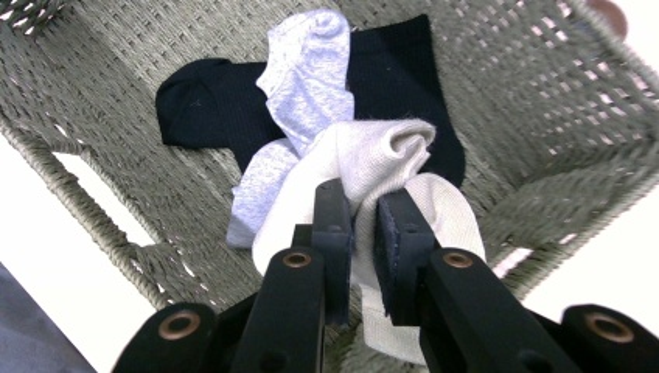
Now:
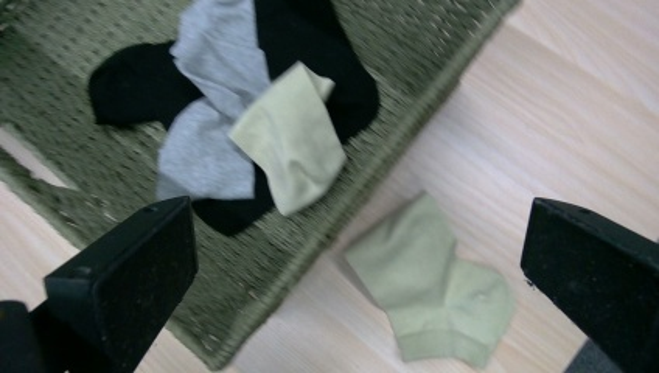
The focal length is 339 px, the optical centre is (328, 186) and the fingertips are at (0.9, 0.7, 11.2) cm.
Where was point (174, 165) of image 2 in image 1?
[248, 210]
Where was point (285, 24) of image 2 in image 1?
[379, 65]
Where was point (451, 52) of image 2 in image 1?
[549, 133]
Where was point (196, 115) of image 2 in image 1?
[277, 162]
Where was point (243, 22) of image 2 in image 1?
[335, 58]
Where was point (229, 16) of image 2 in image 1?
[323, 49]
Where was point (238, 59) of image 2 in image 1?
[327, 102]
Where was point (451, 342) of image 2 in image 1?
out of view
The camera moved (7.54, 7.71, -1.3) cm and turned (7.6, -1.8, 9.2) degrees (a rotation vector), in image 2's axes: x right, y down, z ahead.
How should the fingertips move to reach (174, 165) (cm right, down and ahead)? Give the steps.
Match in image 1: (248, 210)
Lens distortion: small
Corrected for the turn = (248, 210) rotated by (-7.6, 1.8, -9.2) degrees = (266, 267)
Parallax in y = 267 - 165 = 102 px
Pixels from centre = 267 - 186 = 81 px
Depth = (focal length * move down - pixels from centre * move ahead) / parallax = (339 * 7.71 - 81 * (-1.3)) / 102 = (2613.69 - (-105.3)) / 102 = 2718.99 / 102 = 26.7 cm
Right of the camera = (x - centre x) * depth / focal length = (174 - 328) * 26.7 / 339 = -12.1 cm
Down from the camera = (y - centre y) * depth / focal length = (165 - 186) * 26.7 / 339 = -1.7 cm
Offset = (right, down, depth) - fingertips = (-12.1, -1.7, 26.7) - (0.9, 0.7, 11.2) = (-13.0, -2.4, 15.5) cm
If I closed now, would that point be between the fingertips? no
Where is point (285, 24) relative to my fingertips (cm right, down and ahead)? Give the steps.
Match in image 1: (379, 65)
Lens distortion: small
Corrected for the turn = (379, 65) rotated by (-7.6, 1.8, -9.2) degrees = (372, 106)
Parallax in x = 372 - 285 = 87 px
Pixels from centre = 372 - 328 = 44 px
Depth = (focal length * move right - pixels from centre * move ahead) / parallax = (339 * 7.54 - 44 * (-1.3)) / 87 = (2556.06 - (-57.2)) / 87 = 2613.26 / 87 = 30.0 cm
Right of the camera = (x - centre x) * depth / focal length = (285 - 328) * 30.0 / 339 = -3.8 cm
Down from the camera = (y - centre y) * depth / focal length = (24 - 186) * 30.0 / 339 = -14.3 cm
Offset = (right, down, depth) - fingertips = (-3.8, -14.3, 30.0) - (0.9, 0.7, 11.2) = (-4.7, -15.0, 18.8) cm
If I closed now, would that point be between the fingertips? no
